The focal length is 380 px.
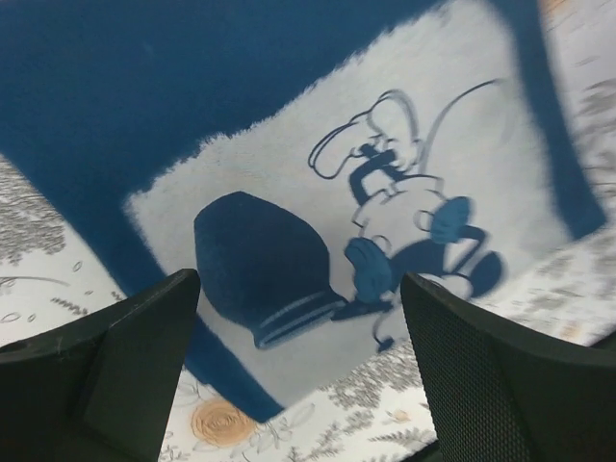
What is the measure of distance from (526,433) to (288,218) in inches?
4.82

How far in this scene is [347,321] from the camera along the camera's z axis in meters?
0.188

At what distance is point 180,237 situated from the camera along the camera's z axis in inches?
6.98

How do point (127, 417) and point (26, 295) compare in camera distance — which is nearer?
point (127, 417)

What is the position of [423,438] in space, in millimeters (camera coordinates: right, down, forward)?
(87, 144, 264)

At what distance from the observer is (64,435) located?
6.9cm

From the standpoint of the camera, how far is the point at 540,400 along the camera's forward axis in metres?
0.063

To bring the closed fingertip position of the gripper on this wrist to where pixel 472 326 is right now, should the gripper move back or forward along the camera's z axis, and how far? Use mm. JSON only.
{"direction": "back", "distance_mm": 60}

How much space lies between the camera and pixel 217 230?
17.3 centimetres

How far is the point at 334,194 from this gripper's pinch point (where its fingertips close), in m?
0.046

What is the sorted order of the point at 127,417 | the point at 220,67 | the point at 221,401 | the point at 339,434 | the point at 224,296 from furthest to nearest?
the point at 339,434 > the point at 221,401 > the point at 224,296 > the point at 220,67 > the point at 127,417

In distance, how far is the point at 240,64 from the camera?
15.8 cm

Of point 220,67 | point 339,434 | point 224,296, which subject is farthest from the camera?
point 339,434

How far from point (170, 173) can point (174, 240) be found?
0.031m

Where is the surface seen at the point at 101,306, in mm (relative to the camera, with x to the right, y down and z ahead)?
(-101, 37, 190)

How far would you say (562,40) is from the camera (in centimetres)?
18.2

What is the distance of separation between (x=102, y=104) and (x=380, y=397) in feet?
0.744

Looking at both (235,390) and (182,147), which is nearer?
(182,147)

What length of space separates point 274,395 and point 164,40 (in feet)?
0.582

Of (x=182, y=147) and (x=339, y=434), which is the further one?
(x=339, y=434)

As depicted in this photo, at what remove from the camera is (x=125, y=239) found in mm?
178

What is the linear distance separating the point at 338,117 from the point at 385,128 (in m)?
0.022

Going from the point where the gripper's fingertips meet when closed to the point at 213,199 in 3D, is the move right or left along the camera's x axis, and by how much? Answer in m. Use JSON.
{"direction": "left", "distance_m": 0.038}

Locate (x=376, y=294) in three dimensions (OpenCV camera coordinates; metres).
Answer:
(0.037, 0.029, 0.185)

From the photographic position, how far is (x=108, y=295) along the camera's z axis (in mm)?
189

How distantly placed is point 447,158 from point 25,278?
0.211 metres

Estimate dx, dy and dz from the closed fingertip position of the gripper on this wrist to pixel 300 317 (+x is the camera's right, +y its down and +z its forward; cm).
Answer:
(0.2, 2.2, 3.4)
